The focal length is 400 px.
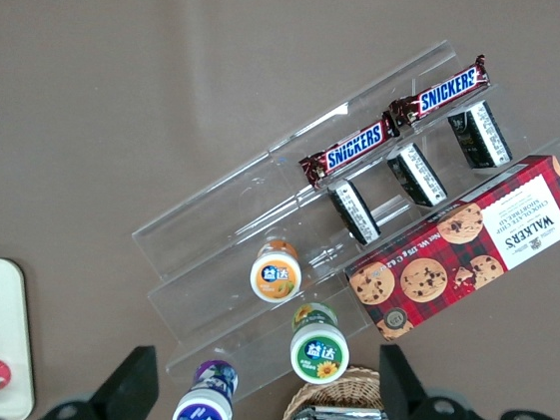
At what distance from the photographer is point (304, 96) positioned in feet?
1.849

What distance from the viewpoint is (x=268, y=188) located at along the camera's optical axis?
580 mm

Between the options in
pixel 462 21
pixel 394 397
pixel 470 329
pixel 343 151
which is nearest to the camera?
pixel 394 397

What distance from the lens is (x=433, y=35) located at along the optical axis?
1.796 feet

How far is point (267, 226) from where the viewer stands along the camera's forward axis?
579mm

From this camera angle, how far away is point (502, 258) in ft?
1.318

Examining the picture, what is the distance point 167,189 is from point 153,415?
1.165 ft

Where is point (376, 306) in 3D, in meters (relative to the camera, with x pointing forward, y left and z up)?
(0.425, -0.105, -0.105)

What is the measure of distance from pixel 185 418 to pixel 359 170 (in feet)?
1.047

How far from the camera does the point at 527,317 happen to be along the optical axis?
1.933 feet

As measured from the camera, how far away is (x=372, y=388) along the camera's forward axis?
0.609 metres

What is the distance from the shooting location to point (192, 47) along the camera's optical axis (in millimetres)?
562

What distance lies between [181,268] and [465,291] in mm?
386

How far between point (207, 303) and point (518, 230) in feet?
1.384

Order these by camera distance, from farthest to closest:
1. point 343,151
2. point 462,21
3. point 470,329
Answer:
point 470,329
point 462,21
point 343,151

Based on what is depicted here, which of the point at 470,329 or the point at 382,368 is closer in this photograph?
the point at 382,368

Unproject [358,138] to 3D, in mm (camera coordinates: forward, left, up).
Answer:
(445, -89, 81)

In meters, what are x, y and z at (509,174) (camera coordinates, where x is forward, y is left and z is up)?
(0.411, -0.243, 0.038)

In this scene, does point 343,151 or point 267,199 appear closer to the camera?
point 343,151

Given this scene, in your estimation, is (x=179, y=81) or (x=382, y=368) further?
(x=179, y=81)

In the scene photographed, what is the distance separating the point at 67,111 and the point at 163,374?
1.347ft

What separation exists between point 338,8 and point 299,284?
0.387 metres

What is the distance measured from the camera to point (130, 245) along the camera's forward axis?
593mm
